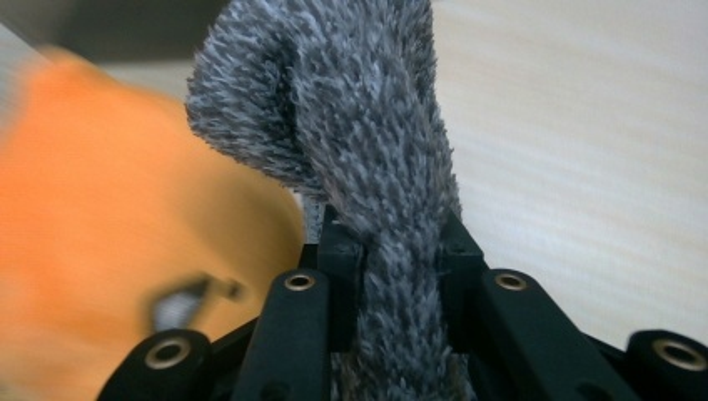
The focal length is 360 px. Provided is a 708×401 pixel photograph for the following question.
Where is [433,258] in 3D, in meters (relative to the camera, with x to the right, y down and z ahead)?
(0.017, 0.012, 0.076)

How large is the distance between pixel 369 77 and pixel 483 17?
0.26 meters

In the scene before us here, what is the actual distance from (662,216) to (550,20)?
0.540 feet

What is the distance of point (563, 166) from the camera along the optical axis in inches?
8.82

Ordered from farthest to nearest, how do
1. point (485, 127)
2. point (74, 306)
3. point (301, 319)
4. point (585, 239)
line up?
point (485, 127), point (585, 239), point (74, 306), point (301, 319)

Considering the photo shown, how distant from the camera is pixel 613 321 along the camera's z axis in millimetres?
185

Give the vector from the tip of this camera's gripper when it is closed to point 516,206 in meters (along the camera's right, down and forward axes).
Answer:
(0.088, -0.005, 0.102)

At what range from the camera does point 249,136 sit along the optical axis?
8.5cm

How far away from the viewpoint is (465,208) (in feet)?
0.70

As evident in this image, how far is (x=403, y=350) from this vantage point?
73 mm

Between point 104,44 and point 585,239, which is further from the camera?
point 104,44

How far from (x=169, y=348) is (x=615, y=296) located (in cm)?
21.6

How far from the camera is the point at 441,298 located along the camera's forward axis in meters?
0.08

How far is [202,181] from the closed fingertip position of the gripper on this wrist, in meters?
0.06

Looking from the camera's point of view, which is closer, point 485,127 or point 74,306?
point 74,306

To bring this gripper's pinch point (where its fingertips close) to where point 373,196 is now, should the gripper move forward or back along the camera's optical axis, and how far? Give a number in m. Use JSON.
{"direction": "back", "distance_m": 0.039}

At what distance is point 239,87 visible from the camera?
3.14 inches

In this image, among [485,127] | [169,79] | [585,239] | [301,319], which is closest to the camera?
[301,319]

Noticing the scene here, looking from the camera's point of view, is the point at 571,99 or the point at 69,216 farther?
the point at 571,99

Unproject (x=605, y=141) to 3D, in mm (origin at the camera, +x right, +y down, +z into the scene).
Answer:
(162, -39, 230)

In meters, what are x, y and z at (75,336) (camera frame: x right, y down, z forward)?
(-0.090, 0.044, 0.117)

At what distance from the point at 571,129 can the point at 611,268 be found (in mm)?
92

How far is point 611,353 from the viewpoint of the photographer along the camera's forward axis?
0.210 feet

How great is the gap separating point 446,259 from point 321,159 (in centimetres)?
3.4

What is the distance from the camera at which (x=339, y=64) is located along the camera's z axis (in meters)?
0.07

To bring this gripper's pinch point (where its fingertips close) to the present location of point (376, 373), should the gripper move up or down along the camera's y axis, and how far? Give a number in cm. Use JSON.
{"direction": "down", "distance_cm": 2.7}
